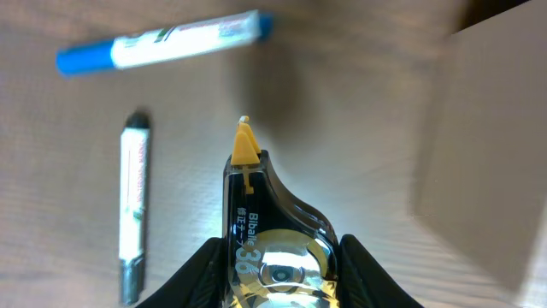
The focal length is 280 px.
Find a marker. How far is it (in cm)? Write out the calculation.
Position in the image: (160, 45)
Edge pixels: (57, 65), (270, 23)
Apparent size = √((270 − 57)² + (65 − 23)²) = 217 px
Physical size ≈ 14.4 cm
Distance from the camera = focal length × physical size ÷ apparent size = 280 × 14.4 ÷ 217 = 18.6 cm
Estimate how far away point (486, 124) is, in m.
0.200
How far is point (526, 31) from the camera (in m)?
0.190
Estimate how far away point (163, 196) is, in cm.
20.9
